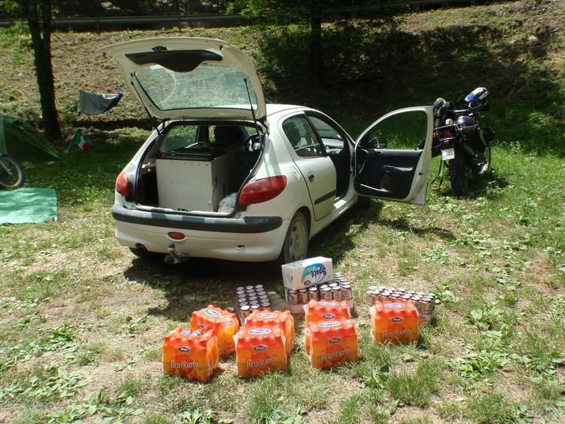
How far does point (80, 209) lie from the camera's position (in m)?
7.84

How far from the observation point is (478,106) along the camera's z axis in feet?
27.7

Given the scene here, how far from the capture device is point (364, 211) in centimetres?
721

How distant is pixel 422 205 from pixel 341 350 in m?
3.21

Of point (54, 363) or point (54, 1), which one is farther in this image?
point (54, 1)

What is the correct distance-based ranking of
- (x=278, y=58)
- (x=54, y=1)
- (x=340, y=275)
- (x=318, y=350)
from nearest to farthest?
(x=318, y=350), (x=340, y=275), (x=278, y=58), (x=54, y=1)

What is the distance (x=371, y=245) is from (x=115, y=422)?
359 cm

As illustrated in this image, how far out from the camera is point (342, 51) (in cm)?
1526

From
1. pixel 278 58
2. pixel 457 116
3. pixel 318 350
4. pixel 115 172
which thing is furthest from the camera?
pixel 278 58

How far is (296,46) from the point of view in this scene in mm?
14704

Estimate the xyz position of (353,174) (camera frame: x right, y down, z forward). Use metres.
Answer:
(0.88, -0.48, 6.72)

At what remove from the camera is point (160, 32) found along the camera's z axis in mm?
19127

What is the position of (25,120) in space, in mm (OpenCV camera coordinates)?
(-6545, -2337, 13758)

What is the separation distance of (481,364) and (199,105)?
3.49m

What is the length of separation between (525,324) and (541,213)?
9.46 ft

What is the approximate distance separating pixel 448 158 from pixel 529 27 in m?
9.99

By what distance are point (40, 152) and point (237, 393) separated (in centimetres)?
911

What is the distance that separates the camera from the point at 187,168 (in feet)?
17.2

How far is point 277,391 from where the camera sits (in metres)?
3.41

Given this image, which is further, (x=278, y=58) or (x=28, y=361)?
(x=278, y=58)

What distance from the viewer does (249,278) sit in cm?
535

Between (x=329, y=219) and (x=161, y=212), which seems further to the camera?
(x=329, y=219)

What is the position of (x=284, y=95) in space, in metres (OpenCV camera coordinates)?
(0.07, -3.38, 15.63)
